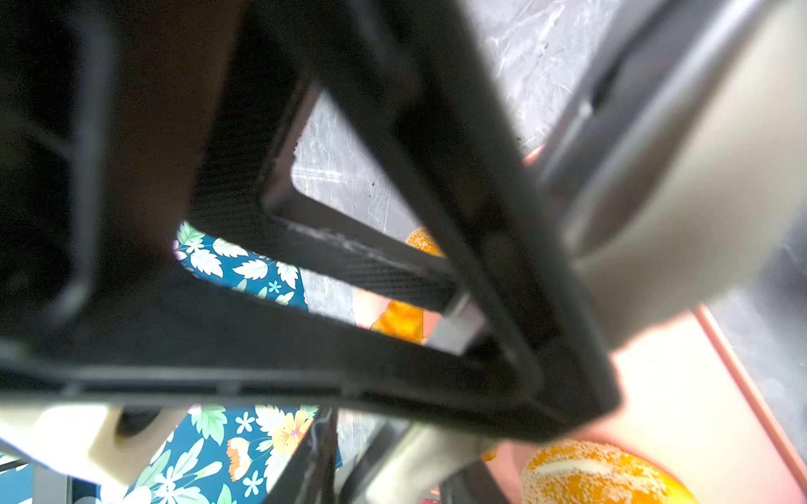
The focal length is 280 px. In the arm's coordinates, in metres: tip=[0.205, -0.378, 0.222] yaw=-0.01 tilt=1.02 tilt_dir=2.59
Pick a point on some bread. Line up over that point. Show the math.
Bread: at (573, 471)
Where the gripper would land: (601, 324)
Gap right in the image ≈ -0.005 m
Gap up in the image ≈ -0.093 m
Image right, in the arm's axes = (cos(yaw), sin(yaw)) = (cos(-0.01), sin(-0.01)) = (1.000, -0.010)
Image up, in the arm's axes = (-sin(yaw), cos(yaw)) = (0.010, 1.000)
Move = gap right × image right + gap up × image up = -0.005 × (1.000, -0.010) + (-0.093) × (0.010, 1.000) = (-0.006, -0.093) m
Goal = tip + move = (0.205, -0.378) + (-0.006, -0.093) = (0.199, -0.471) m
Distance to move = √((-0.006)² + (-0.093)²) = 0.093 m
Lined up to begin with (within 0.02 m)? 0.093 ≥ 0.02, so no
